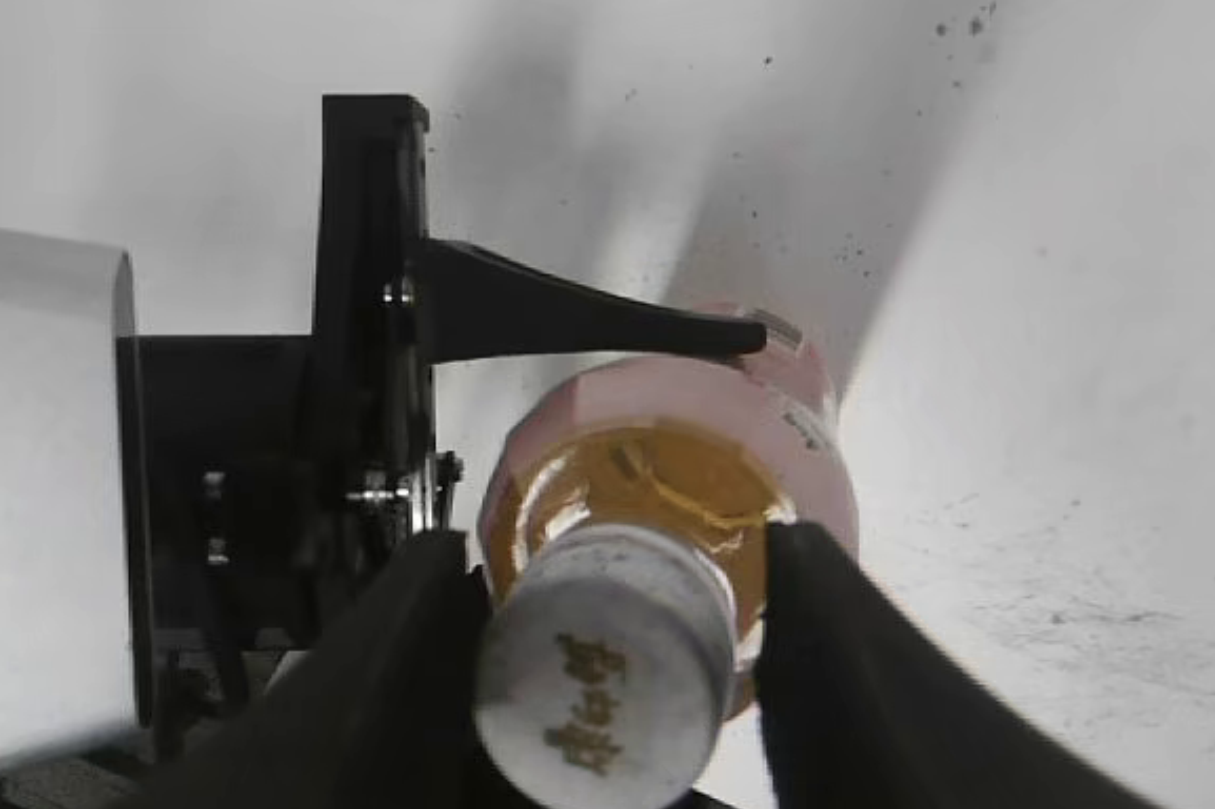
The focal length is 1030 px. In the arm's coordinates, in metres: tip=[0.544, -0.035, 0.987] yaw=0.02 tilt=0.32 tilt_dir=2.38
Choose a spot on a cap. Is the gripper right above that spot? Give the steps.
Cap: at (603, 692)
Going straight down, the gripper lands at: (620, 602)
Gap right in the image ≈ 0.001 m
Gap up in the image ≈ -0.007 m
Image right, in the arm's axes = (cos(yaw), sin(yaw)) = (cos(0.02), sin(0.02)) = (1.000, 0.020)
Image up, in the arm's axes = (-sin(yaw), cos(yaw)) = (-0.020, 1.000)
Move = gap right × image right + gap up × image up = 0.001 × (1.000, 0.020) + (-0.007) × (-0.020, 1.000) = (0.001, -0.007) m
Target = tip + move = (0.544, -0.035) + (0.001, -0.007) = (0.545, -0.042) m
Length of the move = √(0.001² + (-0.007)²) = 0.007 m
Lined up (within 0.02 m)? 0.007 < 0.02, so yes
